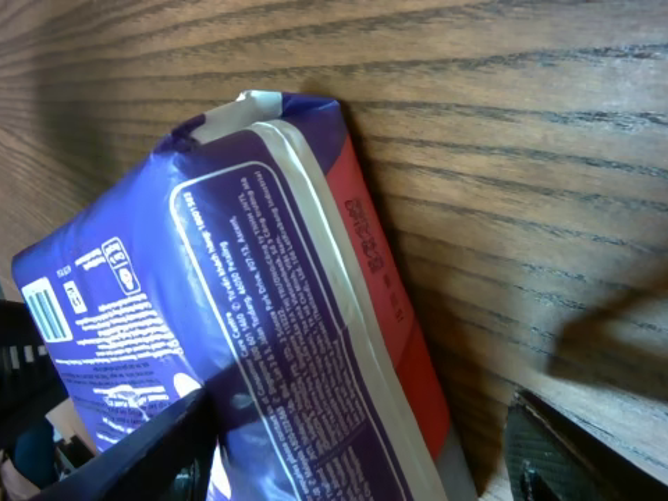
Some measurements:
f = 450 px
Please determine how far apart pixel [583, 402] and pixel [432, 295] are. In inches, please.

1.6

Depth-wise, pixel [54, 277] or pixel [601, 86]: which comes first?

pixel [601, 86]

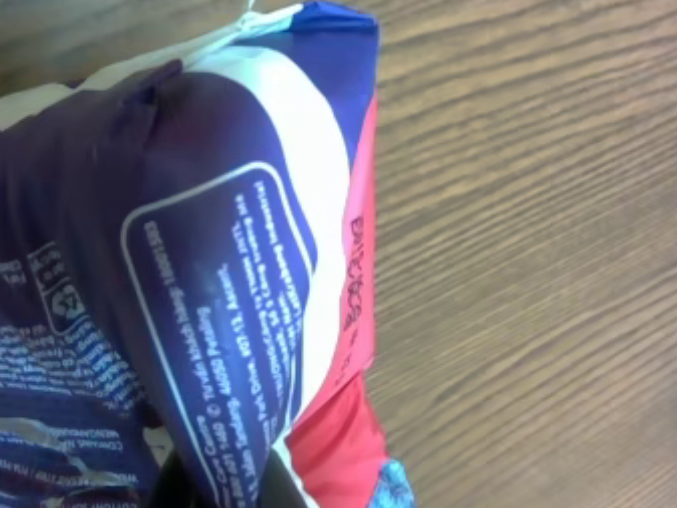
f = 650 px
Please determine how far apart pixel [266, 464] and pixel [643, 193] are. In inches, please.

12.0

Depth-wise, pixel [266, 464] or pixel [465, 89]: which comes first?

pixel [266, 464]

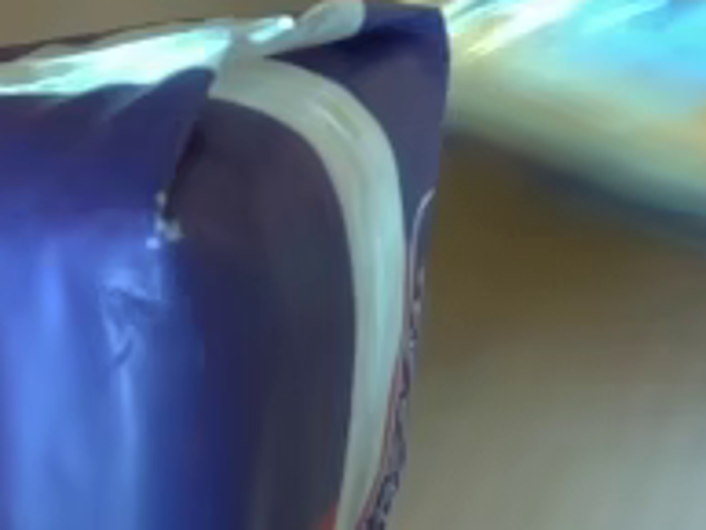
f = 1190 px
Please determine how far apart pixel [696, 89] and pixel [663, 484] are. In inches, please.

4.1

Depth-wise, pixel [554, 272] or pixel [31, 466]: which comes first?

pixel [31, 466]

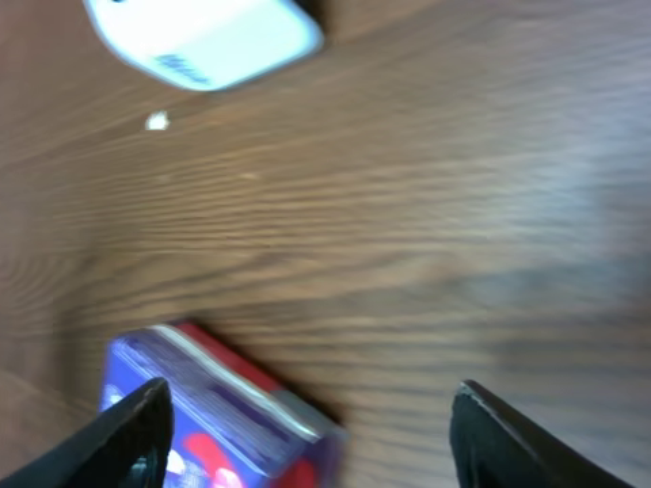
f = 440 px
Please determine how far apart pixel [8, 330] and pixel [243, 275] are. In inches, please.

13.5

Depth-wise, pixel [2, 53] or pixel [398, 205]: which comes first?

pixel [398, 205]

